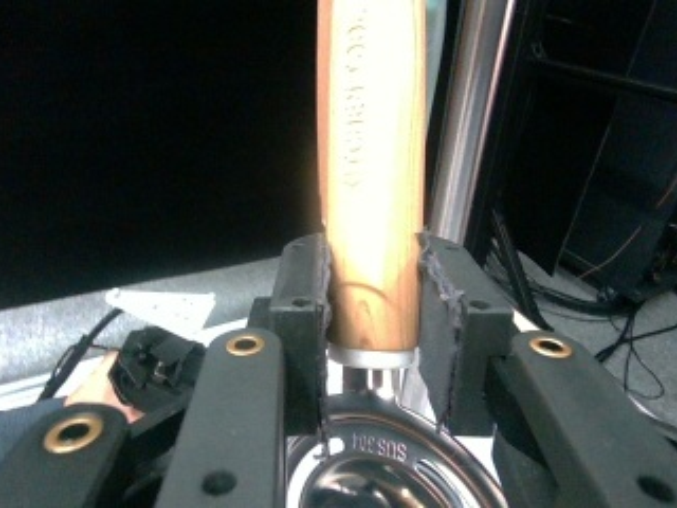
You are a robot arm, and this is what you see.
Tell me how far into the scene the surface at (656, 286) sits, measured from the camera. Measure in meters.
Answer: 1.59 m
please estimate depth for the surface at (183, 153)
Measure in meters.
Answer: 1.21 m
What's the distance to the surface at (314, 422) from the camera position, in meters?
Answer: 0.08 m
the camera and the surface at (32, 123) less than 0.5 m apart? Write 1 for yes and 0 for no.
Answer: 0
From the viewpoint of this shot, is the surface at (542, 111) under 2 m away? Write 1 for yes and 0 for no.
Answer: 1
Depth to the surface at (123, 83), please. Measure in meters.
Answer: 1.06 m
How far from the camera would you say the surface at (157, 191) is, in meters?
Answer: 1.24 m
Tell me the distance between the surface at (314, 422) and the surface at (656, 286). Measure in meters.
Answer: 1.86 m
